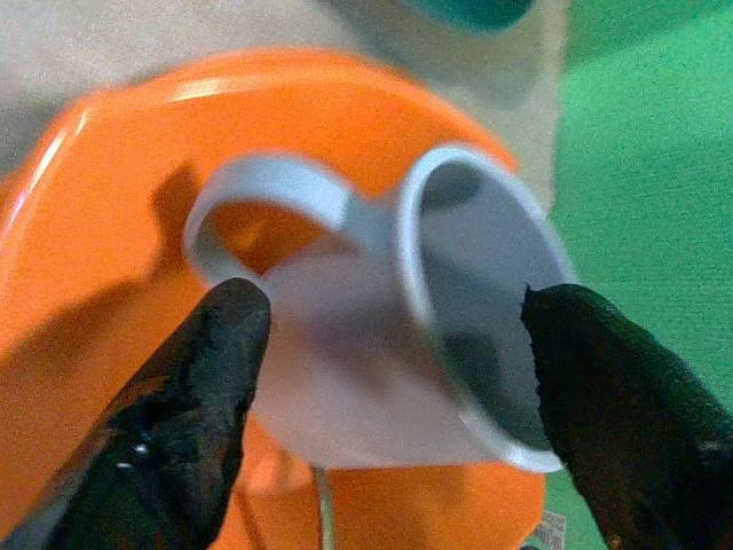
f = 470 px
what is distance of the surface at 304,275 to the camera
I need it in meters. 0.115 meters
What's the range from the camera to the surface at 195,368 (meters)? 0.068 meters
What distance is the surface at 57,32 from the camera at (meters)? 0.121 meters
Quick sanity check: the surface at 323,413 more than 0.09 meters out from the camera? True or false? true
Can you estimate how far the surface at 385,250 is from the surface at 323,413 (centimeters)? 5.1 centimeters
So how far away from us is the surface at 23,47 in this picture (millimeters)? 117 millimeters
